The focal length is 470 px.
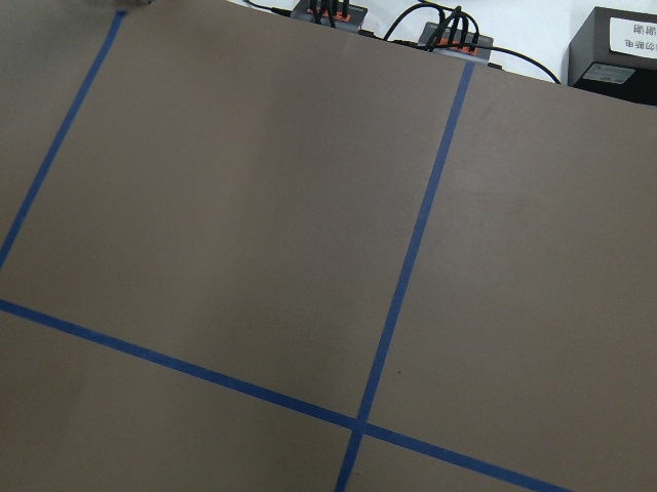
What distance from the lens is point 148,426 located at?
43.7 cm

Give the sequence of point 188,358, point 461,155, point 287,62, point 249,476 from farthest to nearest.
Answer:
point 287,62 → point 461,155 → point 188,358 → point 249,476

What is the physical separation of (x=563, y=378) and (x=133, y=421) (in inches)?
15.75

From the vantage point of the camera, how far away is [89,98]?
0.525 m

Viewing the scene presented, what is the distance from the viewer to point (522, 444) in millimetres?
425

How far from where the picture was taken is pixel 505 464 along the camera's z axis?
0.421m

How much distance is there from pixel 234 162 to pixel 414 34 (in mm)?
324

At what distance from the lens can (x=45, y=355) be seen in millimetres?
456

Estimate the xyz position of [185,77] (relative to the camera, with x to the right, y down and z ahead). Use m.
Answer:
(-0.160, -0.187, 0.529)

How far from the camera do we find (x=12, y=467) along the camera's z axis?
431 mm

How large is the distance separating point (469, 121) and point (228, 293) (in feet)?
1.018

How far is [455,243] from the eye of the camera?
1.554ft

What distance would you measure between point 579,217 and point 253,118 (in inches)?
13.97

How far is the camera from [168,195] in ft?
1.621

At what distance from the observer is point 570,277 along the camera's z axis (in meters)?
0.462

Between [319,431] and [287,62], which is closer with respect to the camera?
[319,431]

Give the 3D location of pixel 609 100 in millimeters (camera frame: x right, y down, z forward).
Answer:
(302, -154, 508)

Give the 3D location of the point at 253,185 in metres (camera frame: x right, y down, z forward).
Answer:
(-0.079, -0.062, 0.495)

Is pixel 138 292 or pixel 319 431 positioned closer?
pixel 319 431

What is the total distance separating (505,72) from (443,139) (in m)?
0.107

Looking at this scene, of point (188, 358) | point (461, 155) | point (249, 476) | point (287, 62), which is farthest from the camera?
point (287, 62)

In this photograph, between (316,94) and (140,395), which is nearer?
(140,395)

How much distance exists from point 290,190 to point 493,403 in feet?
0.935
